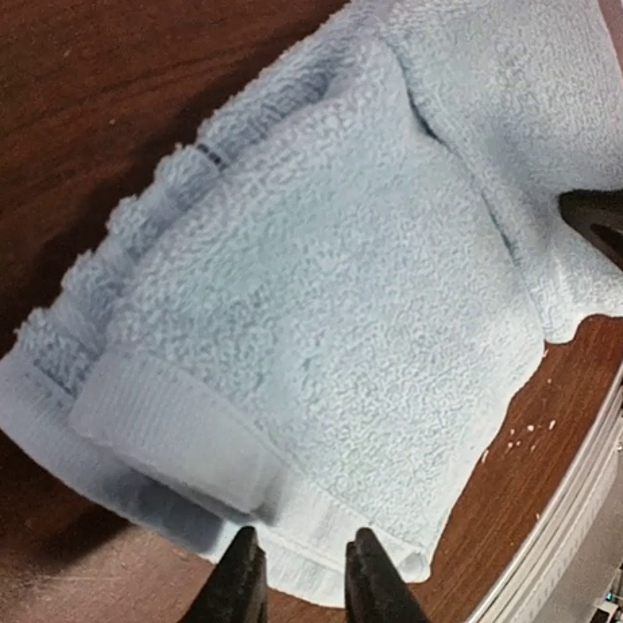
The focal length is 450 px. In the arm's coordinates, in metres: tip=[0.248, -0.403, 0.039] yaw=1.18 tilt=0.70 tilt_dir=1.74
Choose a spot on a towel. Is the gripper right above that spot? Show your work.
Towel: at (294, 343)
Spot straight below the gripper: (272, 522)
Error right in the picture ≈ 0.006 m
Error up in the picture ≈ 0.045 m
Picture right, in the arm's axes = (cos(yaw), sin(yaw)) = (cos(1.18), sin(1.18)) = (0.381, 0.925)
Picture up, in the arm's axes = (-sin(yaw), cos(yaw)) = (-0.925, 0.381)
Move = error right × picture right + error up × picture up = 0.006 × (0.381, 0.925) + 0.045 × (-0.925, 0.381) = (-0.039, 0.023) m
New position = tip + move = (0.248, -0.403) + (-0.039, 0.023) = (0.209, -0.380) m
Length of the move = √((-0.039)² + 0.023²) = 0.045 m
Lined up (within 0.02 m)? 0.045 ≥ 0.02, so no
